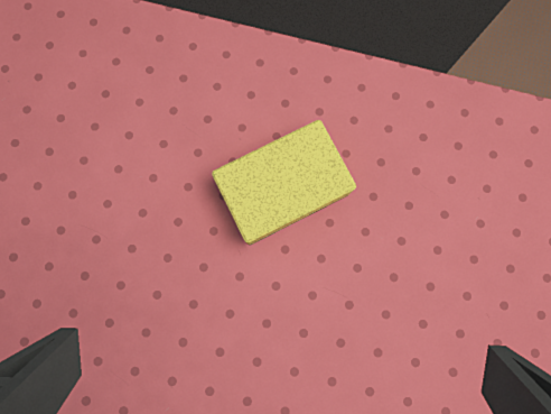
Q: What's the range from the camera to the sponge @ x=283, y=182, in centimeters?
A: roughly 40.6 centimeters
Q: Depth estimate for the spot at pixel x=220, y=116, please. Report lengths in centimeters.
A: roughly 45.4 centimeters
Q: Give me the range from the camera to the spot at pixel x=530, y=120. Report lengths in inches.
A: roughly 18.0 inches
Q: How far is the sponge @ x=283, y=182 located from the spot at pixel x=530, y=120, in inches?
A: roughly 10.2 inches
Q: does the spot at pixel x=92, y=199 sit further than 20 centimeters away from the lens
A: yes
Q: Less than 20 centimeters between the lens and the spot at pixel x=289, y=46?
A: no
